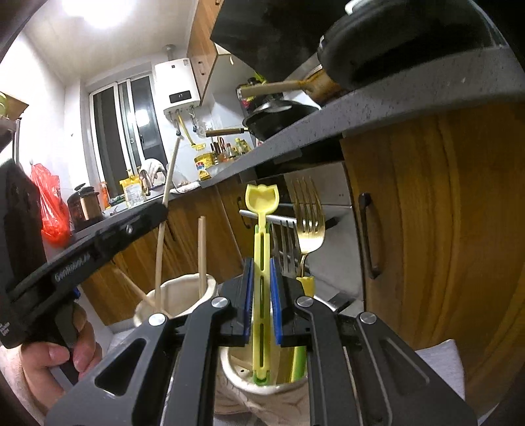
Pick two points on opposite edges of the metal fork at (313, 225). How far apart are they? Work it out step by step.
Real size: about 2.3 cm
Endpoints: (296, 227), (324, 224)
Apparent size = sqrt((324 - 296)^2 + (227 - 224)^2) = 28 px
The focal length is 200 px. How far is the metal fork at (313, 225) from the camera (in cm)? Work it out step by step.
Depth = focal length * real size / apparent size = 200 * 2.3 / 28 = 16.4 cm
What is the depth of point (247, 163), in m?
0.59
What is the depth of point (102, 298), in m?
1.00
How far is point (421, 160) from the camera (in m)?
0.17
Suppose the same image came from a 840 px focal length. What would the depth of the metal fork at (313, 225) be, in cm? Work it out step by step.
Depth = focal length * real size / apparent size = 840 * 2.3 / 28 = 69.0 cm
